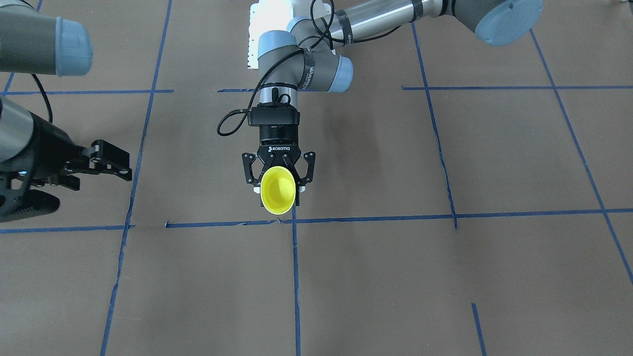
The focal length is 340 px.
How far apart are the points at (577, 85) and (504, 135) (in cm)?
34.0
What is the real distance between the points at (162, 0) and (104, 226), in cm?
76.6
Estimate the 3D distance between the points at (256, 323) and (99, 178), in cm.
53.4
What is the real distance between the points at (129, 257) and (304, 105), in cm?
58.8
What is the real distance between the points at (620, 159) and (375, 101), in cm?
70.0
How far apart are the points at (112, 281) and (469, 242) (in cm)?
83.4
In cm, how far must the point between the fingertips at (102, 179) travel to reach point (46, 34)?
23.3
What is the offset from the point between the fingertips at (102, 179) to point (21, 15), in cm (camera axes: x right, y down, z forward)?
0.1, -19.9, -15.8
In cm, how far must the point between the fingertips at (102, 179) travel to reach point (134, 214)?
27.4
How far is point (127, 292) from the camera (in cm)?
75.3
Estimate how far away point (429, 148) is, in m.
0.934
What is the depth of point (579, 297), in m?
0.787
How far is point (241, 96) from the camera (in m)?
0.977
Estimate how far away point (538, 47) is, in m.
1.117
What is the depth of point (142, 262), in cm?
78.1
